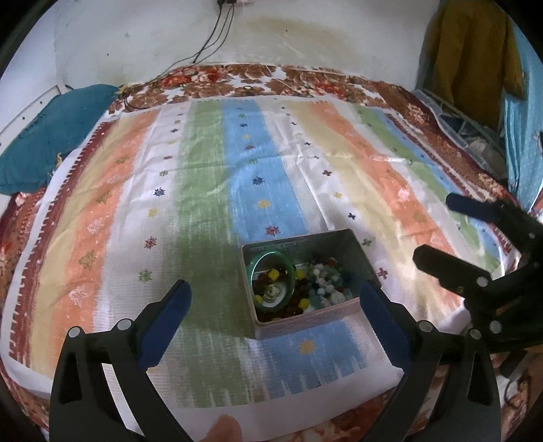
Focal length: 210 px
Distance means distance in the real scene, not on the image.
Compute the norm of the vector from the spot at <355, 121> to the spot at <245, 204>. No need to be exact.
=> Just about 0.56 m.
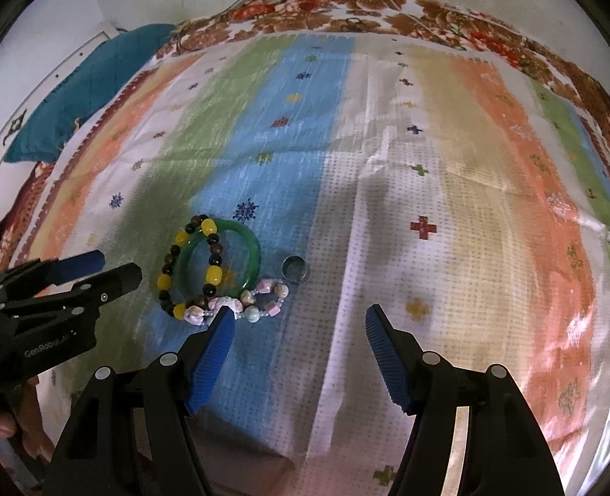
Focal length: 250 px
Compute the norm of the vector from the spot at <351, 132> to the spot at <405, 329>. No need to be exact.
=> Just about 0.18 m.
